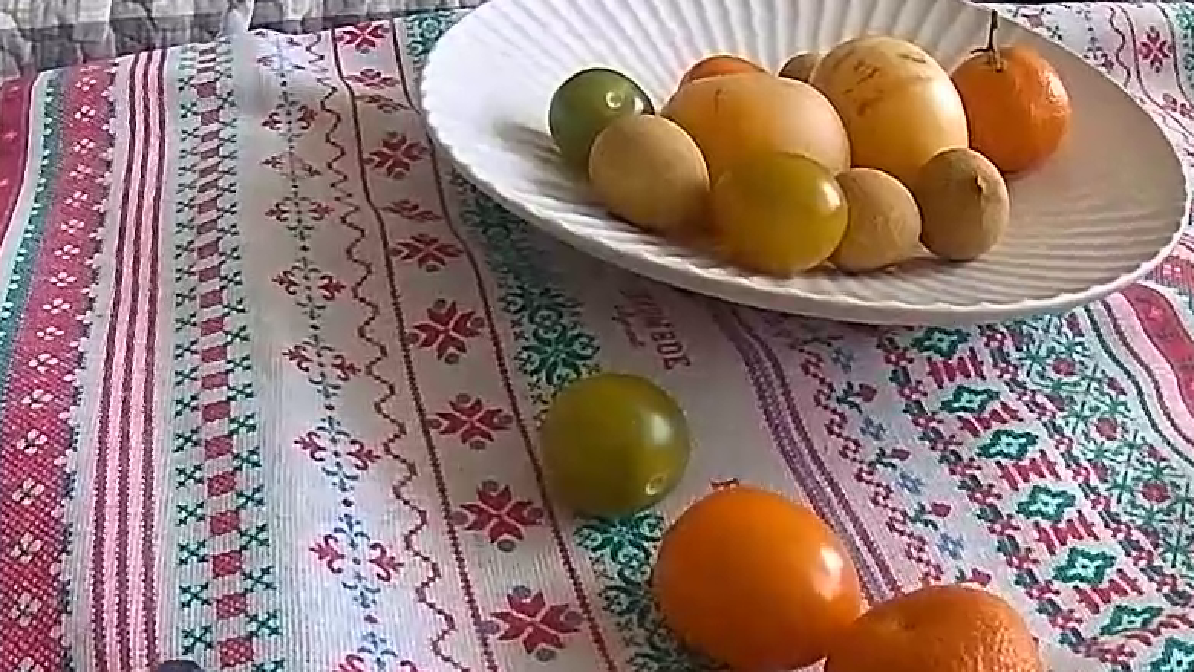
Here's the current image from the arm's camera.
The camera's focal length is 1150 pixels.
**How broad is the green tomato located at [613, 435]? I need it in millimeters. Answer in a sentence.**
I'd put it at 29 mm.

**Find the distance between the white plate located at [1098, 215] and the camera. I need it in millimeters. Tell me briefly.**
Roughly 269 mm.

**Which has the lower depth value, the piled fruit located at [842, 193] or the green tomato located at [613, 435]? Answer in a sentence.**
Pretty sure it's the green tomato.

